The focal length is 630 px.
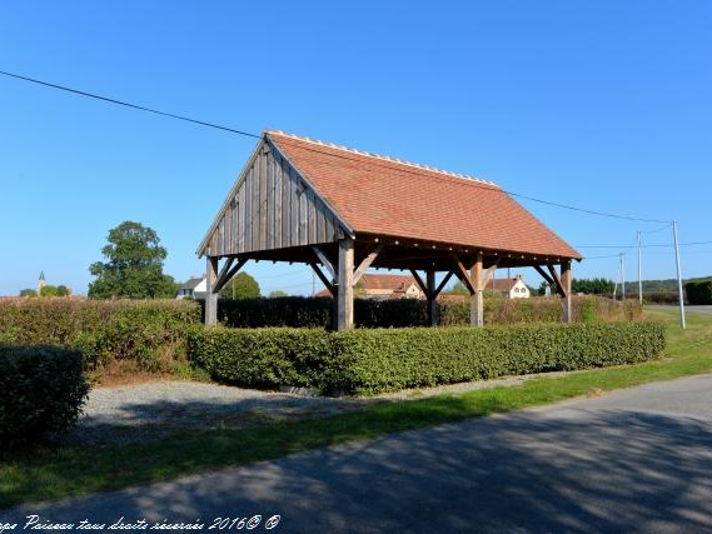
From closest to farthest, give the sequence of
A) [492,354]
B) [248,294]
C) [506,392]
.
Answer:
[506,392] < [492,354] < [248,294]

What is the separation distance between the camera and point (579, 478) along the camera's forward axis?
5.99 metres

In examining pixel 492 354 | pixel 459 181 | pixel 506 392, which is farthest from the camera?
pixel 459 181

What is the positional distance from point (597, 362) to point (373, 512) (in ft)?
52.7

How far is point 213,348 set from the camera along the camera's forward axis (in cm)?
1578

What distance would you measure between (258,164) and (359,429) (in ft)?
31.3

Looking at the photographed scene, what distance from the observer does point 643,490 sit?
18.3ft

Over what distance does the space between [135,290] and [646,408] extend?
224 feet

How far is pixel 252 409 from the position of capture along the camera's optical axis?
11002mm

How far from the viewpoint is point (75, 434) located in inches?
338

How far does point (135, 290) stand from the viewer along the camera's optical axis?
71711 millimetres

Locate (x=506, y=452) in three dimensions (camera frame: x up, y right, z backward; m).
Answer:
(-2.10, 1.71, -7.12)

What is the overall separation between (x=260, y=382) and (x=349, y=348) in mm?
3201

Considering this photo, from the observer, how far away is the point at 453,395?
38.4 ft

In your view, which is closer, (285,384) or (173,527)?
(173,527)

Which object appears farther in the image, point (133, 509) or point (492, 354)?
point (492, 354)

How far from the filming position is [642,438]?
7.92 meters

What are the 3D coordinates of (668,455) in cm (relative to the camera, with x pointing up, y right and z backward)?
(-210, 348, -696)

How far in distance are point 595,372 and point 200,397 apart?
10.4 m

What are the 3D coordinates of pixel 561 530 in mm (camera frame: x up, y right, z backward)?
(-1925, 1497, -4565)

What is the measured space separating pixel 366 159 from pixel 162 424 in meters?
9.99

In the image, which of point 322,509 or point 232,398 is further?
point 232,398

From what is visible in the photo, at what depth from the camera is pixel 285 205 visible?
49.8 ft
